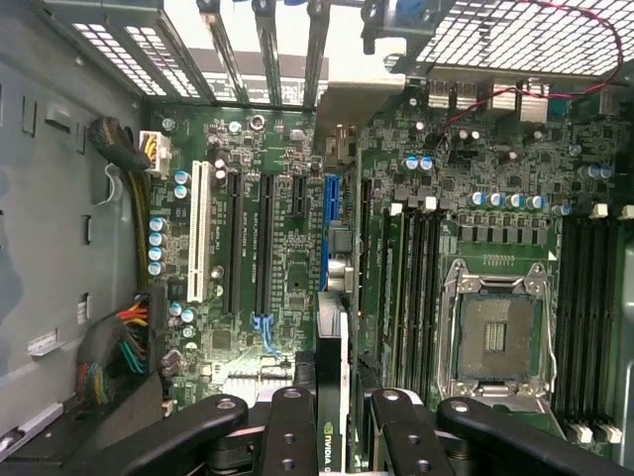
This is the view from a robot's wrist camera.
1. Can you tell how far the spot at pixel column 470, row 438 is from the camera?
9.2 cm or so.
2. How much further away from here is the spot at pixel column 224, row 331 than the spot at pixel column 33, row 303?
Roughly 9.9 cm farther from the camera.
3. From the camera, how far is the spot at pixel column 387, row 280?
I'd estimate 25.5 cm.
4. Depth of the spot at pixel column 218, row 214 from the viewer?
25.0 cm.
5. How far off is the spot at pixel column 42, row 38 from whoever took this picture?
14.9 cm from the camera.
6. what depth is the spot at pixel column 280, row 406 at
10.0 cm, roughly.
